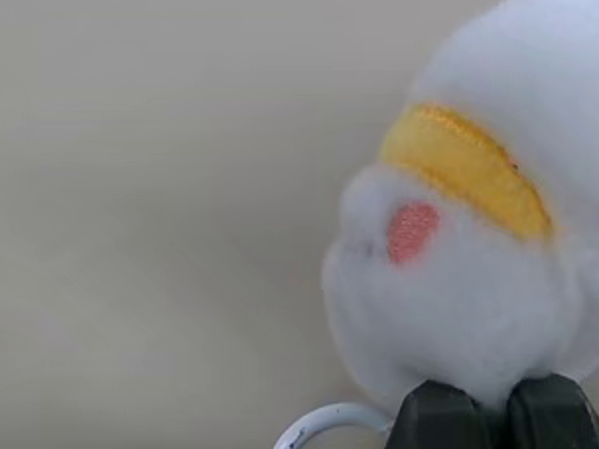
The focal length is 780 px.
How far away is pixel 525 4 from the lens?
0.093m

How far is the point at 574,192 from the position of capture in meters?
0.085

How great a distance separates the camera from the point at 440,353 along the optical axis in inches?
3.30

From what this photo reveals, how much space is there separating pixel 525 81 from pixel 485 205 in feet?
0.049

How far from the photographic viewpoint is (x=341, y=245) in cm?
9.7

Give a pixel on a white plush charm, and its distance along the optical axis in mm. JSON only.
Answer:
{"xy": [546, 193], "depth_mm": 86}

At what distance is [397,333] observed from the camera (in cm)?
8.8

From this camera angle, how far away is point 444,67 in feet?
0.312

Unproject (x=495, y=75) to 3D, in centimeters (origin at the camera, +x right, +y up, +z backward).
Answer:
(2.3, 1.7, -9.0)

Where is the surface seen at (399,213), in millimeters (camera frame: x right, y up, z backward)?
(12, 1, -91)

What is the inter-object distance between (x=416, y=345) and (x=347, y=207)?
0.066 ft

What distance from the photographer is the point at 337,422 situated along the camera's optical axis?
11.4 cm

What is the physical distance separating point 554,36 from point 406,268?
3.2 centimetres

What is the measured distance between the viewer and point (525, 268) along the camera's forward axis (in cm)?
8.2
